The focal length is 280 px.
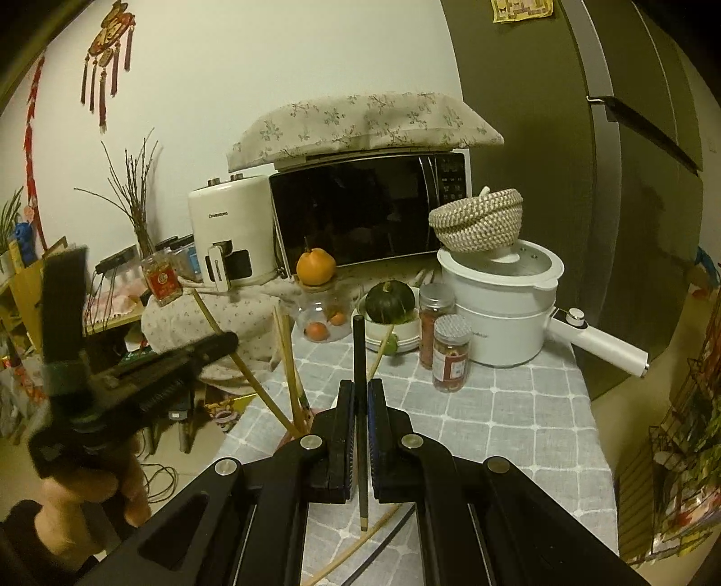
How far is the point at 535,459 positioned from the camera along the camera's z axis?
0.291 metres

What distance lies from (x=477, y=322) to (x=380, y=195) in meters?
0.342

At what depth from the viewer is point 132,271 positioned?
826 millimetres

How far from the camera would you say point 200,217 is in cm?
58.3

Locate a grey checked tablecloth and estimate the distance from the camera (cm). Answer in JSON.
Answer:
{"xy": [518, 428], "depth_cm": 34.1}

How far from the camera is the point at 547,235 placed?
0.549 meters

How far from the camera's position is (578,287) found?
0.475m

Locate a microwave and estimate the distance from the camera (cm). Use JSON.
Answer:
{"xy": [365, 207], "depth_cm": 57.3}

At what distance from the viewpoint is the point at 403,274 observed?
2.318ft

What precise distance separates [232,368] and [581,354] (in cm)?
90.5

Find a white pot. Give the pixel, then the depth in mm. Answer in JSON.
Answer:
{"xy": [505, 310], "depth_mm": 383}

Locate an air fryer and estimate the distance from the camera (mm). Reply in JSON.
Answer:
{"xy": [230, 234], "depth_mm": 610}

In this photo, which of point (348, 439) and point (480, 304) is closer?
point (348, 439)

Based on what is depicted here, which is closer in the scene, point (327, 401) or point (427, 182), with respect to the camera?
point (327, 401)

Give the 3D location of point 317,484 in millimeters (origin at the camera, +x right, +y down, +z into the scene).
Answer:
(-12, 45, 65)

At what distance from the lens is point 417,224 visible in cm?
60.5

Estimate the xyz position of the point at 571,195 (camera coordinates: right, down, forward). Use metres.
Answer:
(0.449, -0.262, 0.428)

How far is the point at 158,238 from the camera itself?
0.799 m

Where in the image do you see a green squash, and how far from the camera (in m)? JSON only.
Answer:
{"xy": [390, 301], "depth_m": 0.520}

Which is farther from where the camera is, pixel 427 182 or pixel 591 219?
pixel 427 182

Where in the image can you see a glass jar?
(322,315)

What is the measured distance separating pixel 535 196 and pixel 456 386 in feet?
1.710

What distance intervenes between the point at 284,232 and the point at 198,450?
2.358 feet
